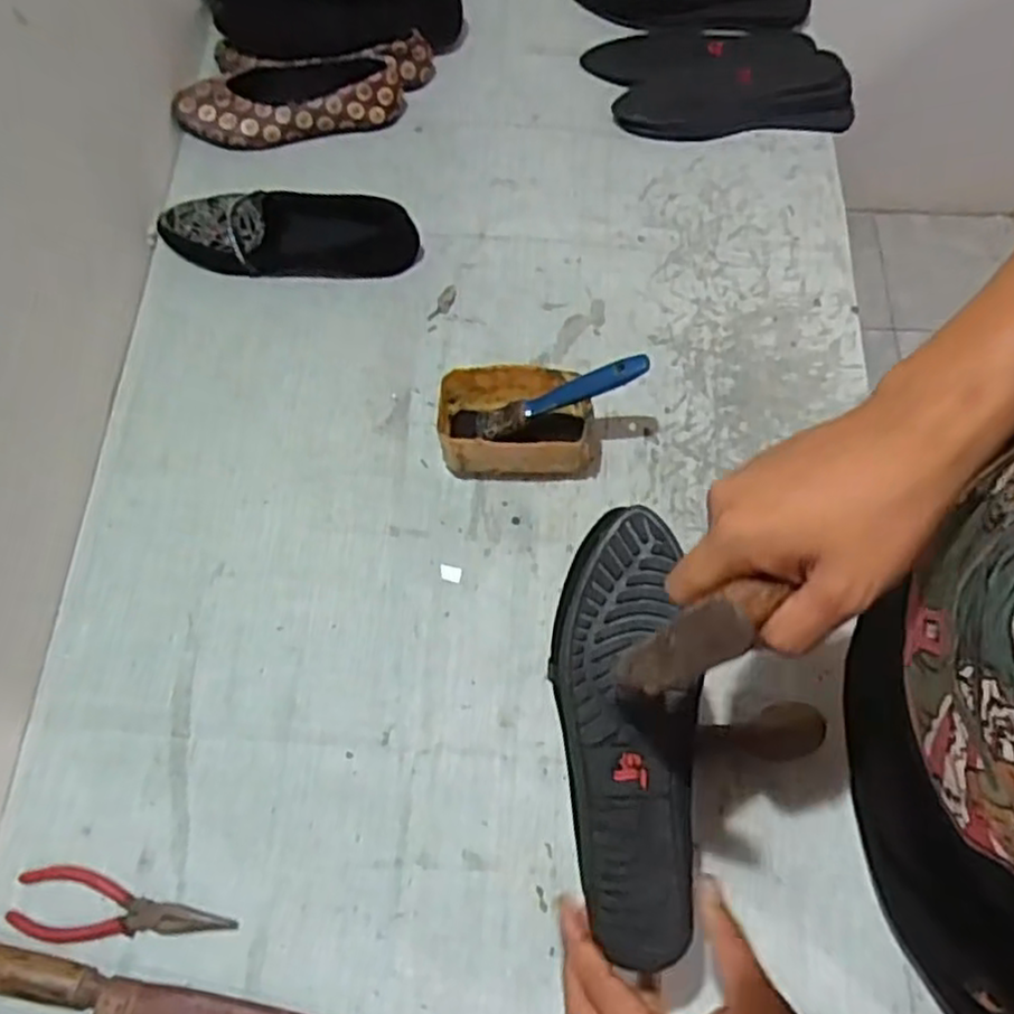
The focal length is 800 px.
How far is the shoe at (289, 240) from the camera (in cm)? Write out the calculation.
Edge pixels: (156, 230), (420, 237)
Real size parallel to the image plane ≈ 25.1 cm
Size in pixels = √((420 − 156)² + (237 − 230)²) = 264 px
Depth = focal length × real size / size in pixels = 800 × 25.1 / 264 = 76.1 cm
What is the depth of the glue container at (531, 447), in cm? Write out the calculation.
Edge pixels: (436, 420), (593, 420)
Real size parallel to the image plane ≈ 13.2 cm
Size in pixels = 593 − 436 = 157 px
Depth = focal length × real size / size in pixels = 800 × 13.2 / 157 = 67.3 cm
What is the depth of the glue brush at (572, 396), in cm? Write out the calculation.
Edge pixels: (476, 432), (650, 365)
Real size parallel to the image plane ≈ 15.3 cm
Size in pixels = √((650 − 476)² + (432 − 365)²) = 186 px
Depth = focal length × real size / size in pixels = 800 × 15.3 / 186 = 65.8 cm
